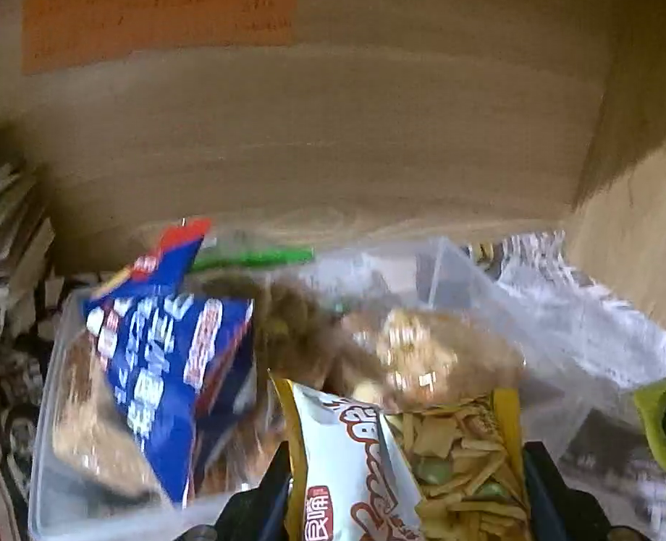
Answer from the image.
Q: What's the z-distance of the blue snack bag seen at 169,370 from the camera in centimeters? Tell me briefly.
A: The camera is 14.1 cm from the blue snack bag seen at 169,370.
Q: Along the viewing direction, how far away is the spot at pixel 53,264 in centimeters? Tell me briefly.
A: The depth is 32.5 cm.
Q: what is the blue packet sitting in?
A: a clear plastic bin
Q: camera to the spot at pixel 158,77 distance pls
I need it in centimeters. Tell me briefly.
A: The spot at pixel 158,77 sits about 28.5 cm away.
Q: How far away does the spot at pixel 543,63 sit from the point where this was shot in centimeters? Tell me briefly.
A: Around 34.9 cm.
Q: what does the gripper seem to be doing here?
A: moving a snack bag into or out of the bin
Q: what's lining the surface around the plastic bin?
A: printed paper, looks like newspaper
